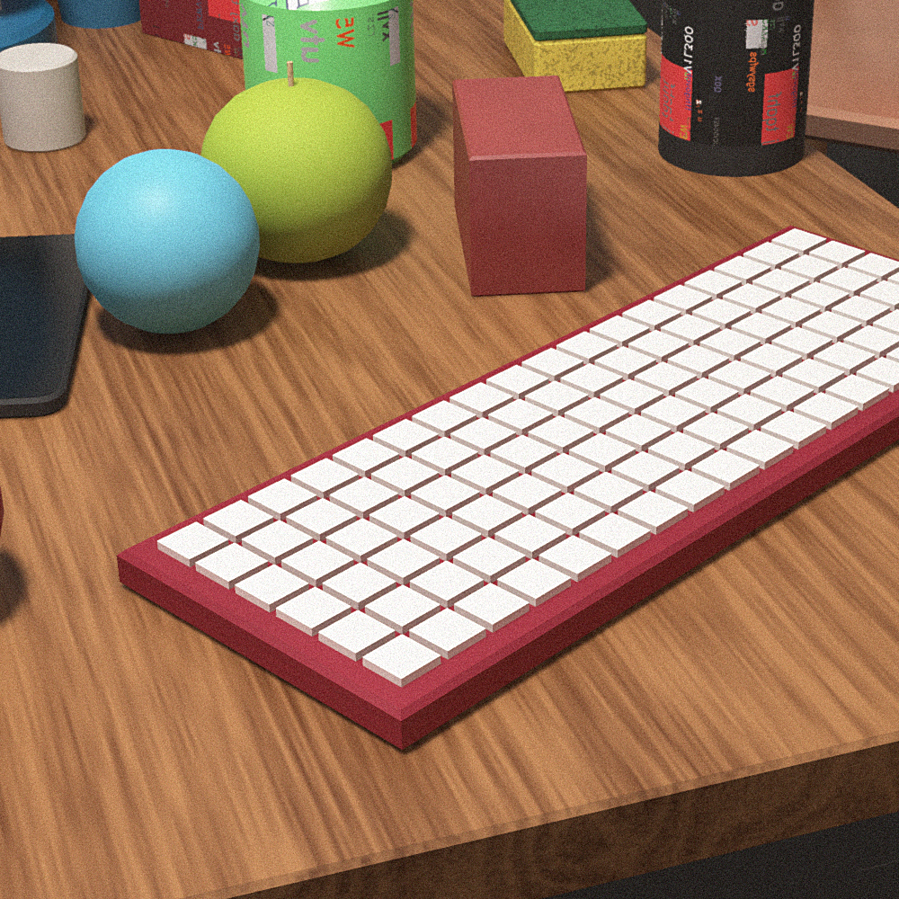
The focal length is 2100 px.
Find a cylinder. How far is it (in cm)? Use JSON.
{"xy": [40, 98], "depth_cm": 100.5}
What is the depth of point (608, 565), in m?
0.66
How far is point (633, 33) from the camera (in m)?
1.07
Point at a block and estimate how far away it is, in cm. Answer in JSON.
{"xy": [519, 186], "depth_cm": 84.1}
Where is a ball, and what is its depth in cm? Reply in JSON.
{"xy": [166, 241], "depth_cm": 79.4}
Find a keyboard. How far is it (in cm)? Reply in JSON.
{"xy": [546, 488], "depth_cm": 69.2}
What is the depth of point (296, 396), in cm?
79.1
